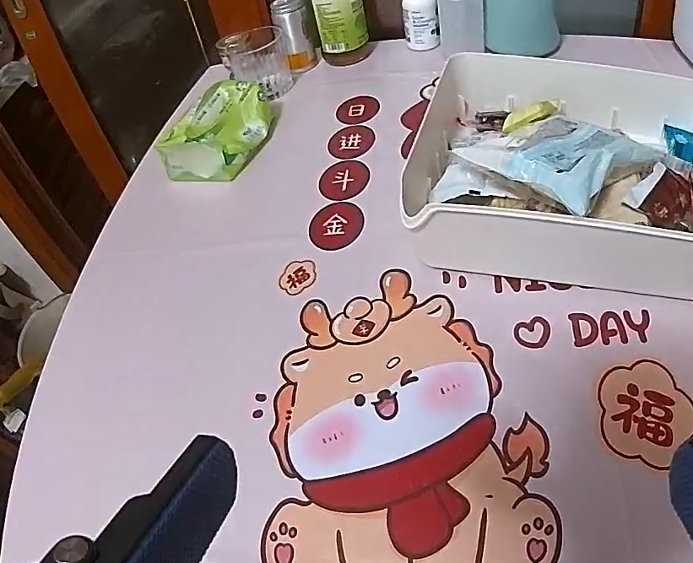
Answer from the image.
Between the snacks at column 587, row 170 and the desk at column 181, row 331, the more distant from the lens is the desk.
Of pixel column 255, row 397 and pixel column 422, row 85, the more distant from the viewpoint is pixel column 422, row 85.
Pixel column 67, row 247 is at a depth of 1291 mm.
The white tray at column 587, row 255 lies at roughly 363 mm from the camera.
